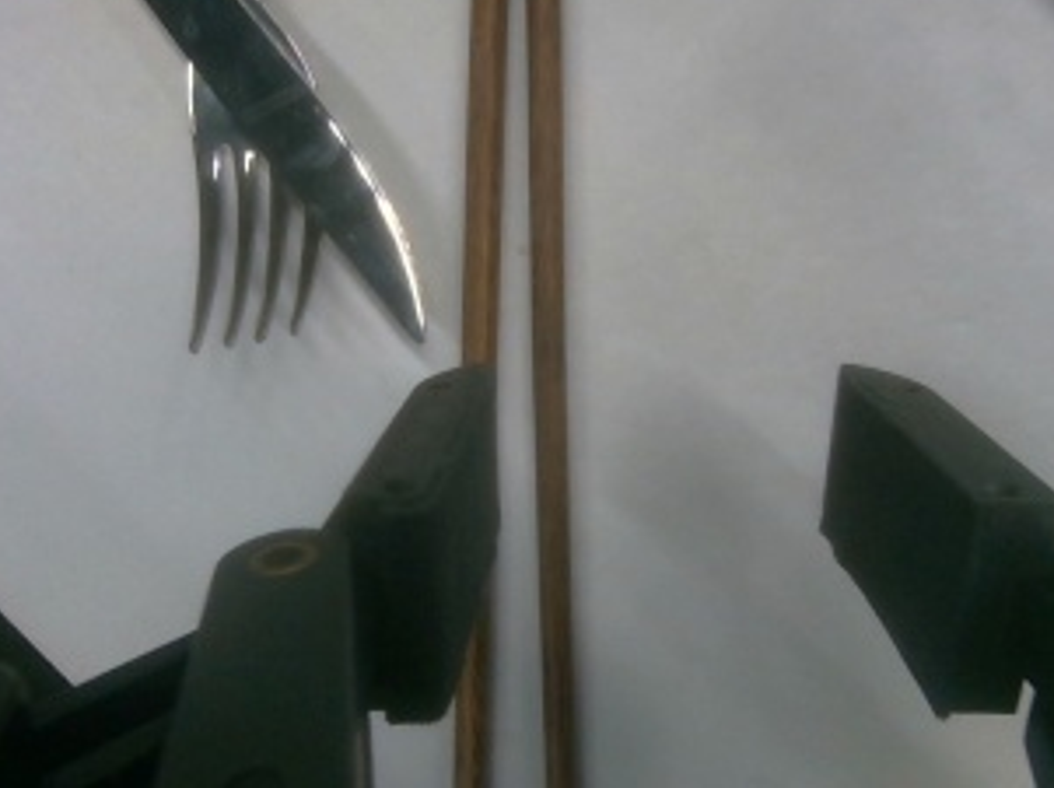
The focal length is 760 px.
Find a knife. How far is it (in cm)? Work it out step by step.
Location: (278, 113)
Opposite edges: (259, 148), (321, 102)
Size in the image = √((321 − 259)² + (148 − 102)²) = 77 px
True size ≈ 1.4 cm
Distance = focal length × true size / size in the image = 760 × 1.4 / 77 = 13.8 cm
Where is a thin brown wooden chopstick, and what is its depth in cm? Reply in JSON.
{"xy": [477, 313], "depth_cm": 13.6}
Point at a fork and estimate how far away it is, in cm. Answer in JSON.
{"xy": [222, 148], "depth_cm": 13.8}
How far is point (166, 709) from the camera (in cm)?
6.3
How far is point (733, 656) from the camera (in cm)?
13.2
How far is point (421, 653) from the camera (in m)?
0.07
